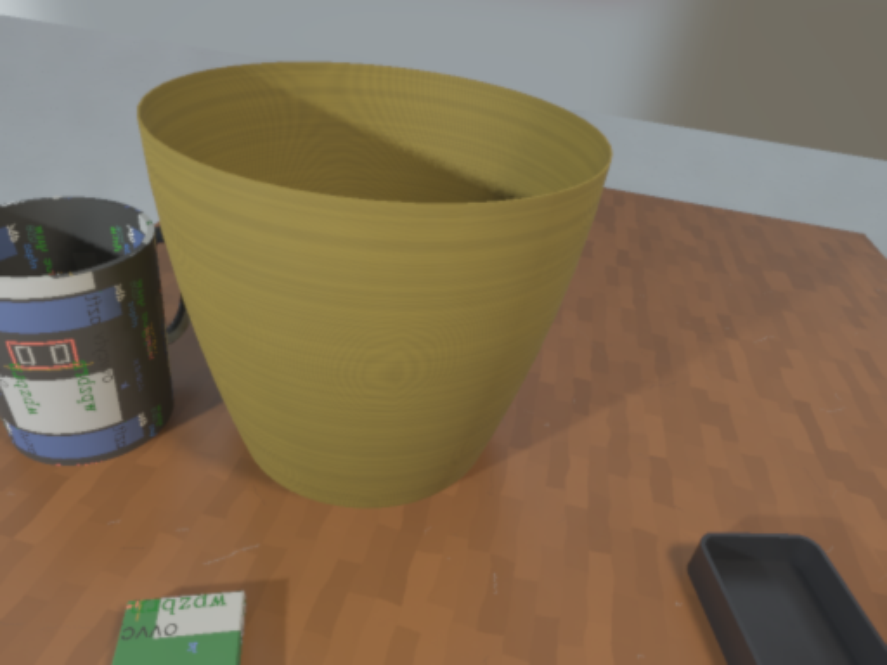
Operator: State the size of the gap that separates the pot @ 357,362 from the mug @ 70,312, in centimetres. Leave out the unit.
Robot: 1.3
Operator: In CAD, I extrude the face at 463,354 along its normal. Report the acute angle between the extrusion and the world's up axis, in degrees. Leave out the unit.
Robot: 82
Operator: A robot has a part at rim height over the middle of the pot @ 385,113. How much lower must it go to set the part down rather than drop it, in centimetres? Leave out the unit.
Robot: 18.2
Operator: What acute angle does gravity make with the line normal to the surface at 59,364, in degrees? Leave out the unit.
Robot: 88
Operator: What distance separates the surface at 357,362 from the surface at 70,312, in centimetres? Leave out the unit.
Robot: 14.4
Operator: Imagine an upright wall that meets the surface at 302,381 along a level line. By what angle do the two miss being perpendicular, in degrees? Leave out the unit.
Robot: 80
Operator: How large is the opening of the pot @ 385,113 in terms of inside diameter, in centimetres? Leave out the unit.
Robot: 21.2
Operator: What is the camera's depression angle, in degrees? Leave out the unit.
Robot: 34
